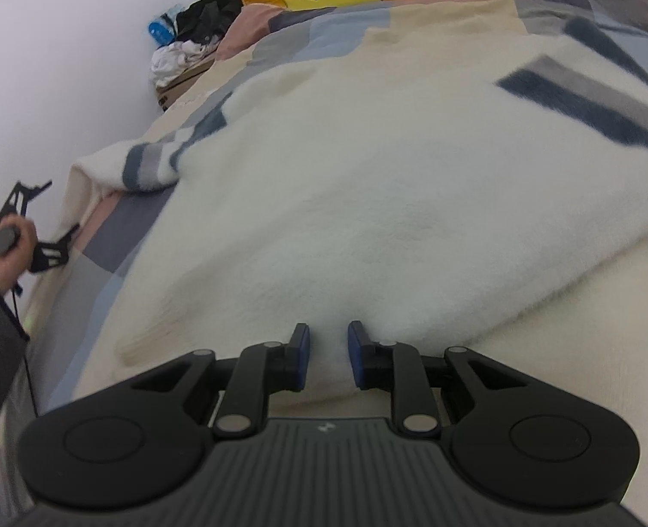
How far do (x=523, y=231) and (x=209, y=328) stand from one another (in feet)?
0.547

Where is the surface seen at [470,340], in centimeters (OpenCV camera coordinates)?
(5.8, 3.1, 11.5)

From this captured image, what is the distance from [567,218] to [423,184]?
7.7 centimetres

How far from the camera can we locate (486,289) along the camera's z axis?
0.377ft

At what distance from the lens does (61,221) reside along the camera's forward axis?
421 millimetres

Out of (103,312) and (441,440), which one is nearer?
(441,440)

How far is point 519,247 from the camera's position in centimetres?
11.2

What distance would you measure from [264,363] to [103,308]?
0.271 metres

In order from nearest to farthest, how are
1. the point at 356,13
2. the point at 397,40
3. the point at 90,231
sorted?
1. the point at 397,40
2. the point at 90,231
3. the point at 356,13

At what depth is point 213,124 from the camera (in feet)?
1.082

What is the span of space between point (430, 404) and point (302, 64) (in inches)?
17.99

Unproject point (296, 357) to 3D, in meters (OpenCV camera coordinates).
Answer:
(-0.009, 0.030, 0.099)

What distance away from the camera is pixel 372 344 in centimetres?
10.4

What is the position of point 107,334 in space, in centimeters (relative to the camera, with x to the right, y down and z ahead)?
(-17.7, 5.9, 21.5)

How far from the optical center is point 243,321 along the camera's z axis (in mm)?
164

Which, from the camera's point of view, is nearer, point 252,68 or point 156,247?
point 156,247

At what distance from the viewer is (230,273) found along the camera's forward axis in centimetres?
18.3

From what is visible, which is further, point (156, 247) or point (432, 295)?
point (156, 247)

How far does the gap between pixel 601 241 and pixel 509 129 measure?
0.293 feet

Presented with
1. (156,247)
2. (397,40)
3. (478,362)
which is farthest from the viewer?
(397,40)

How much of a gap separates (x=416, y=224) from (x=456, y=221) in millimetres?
19

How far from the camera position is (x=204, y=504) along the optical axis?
0.036 metres

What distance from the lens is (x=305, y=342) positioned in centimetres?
11.8
